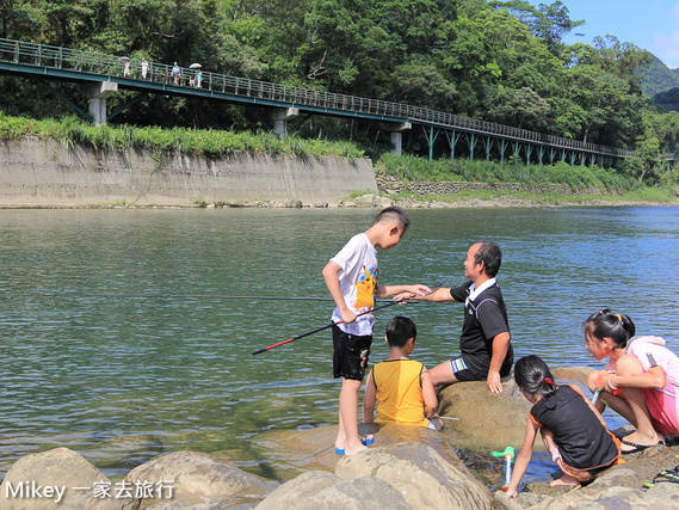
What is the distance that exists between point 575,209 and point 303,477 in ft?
175

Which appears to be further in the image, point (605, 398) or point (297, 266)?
point (297, 266)

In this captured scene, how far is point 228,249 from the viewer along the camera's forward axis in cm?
1716

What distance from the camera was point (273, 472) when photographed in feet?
15.5

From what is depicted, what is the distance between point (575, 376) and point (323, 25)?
4432cm

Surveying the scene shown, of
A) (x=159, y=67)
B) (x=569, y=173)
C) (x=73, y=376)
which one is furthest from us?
(x=569, y=173)

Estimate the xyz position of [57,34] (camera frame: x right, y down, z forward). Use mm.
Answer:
(-15791, -12379, 38381)

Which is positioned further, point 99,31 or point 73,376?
point 99,31

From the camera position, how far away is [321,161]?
43.7 meters

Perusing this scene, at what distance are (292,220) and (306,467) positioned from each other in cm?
2391

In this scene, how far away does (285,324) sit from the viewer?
9368 mm

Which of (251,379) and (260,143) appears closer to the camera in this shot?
(251,379)

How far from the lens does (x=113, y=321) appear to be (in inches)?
364

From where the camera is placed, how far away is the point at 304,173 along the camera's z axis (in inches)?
1661

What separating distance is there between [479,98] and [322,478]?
68.8 metres

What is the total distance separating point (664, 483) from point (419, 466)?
1339mm

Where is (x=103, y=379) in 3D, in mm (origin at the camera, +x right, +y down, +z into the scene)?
(-2299, 1208, 6666)

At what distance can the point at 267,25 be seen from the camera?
54.7 m

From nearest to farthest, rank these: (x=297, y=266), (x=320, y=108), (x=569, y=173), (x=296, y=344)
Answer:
(x=296, y=344)
(x=297, y=266)
(x=320, y=108)
(x=569, y=173)

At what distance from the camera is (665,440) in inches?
198

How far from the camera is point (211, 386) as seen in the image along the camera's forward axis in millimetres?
6543

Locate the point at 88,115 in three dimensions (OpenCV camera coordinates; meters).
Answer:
(-12.76, -7.11, 34.88)

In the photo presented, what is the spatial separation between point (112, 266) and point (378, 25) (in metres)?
45.5
